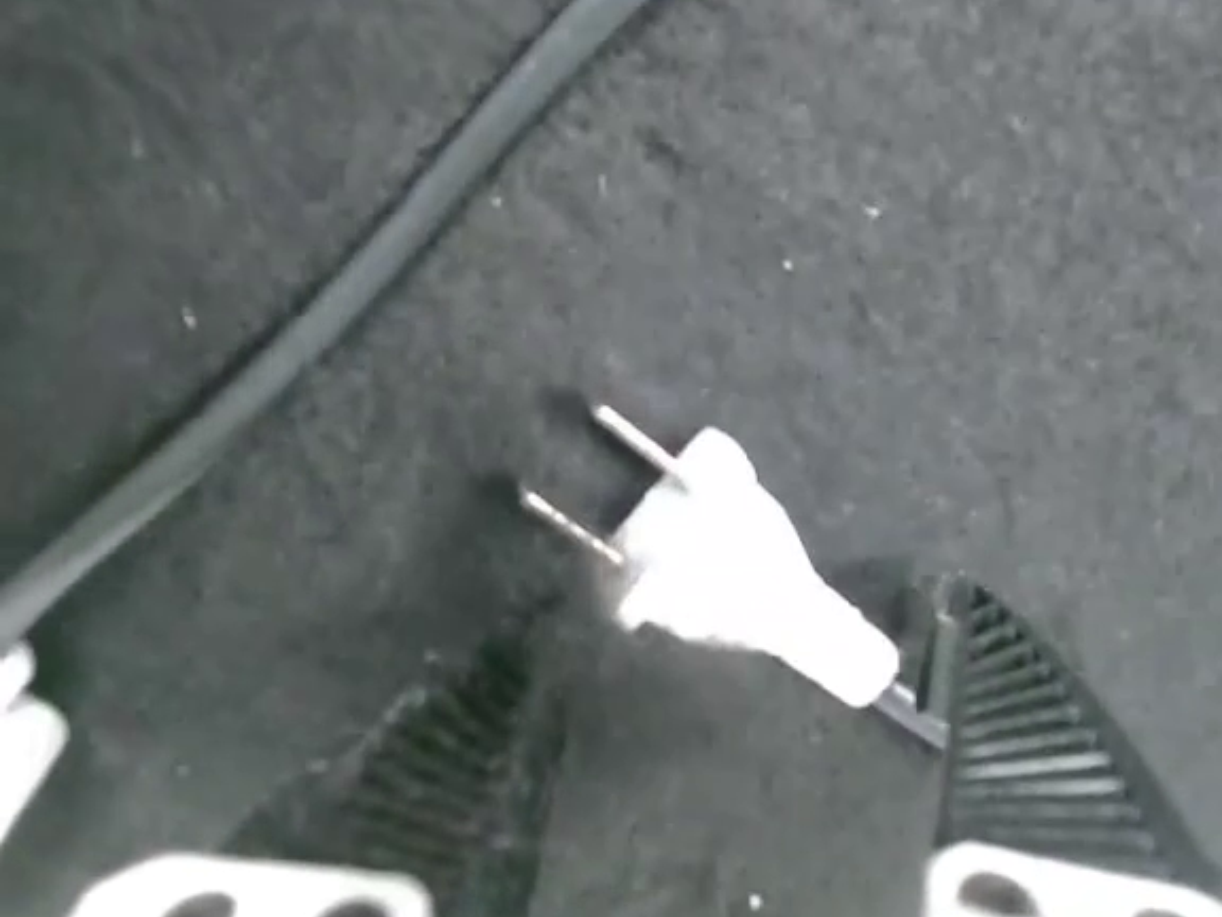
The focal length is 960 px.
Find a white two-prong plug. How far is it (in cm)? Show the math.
Location: (722, 557)
Edges: (652, 626), (787, 516)
Span in pixels = sqrt((787 - 652)^2 + (626 - 516)^2) = 174 px
Physical span ≈ 2.2 cm
Depth = focal length * physical span / span in pixels = 960 * 2.2 / 174 = 12.1 cm
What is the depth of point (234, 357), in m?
0.100
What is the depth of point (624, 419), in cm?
11.2
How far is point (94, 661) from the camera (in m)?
0.114
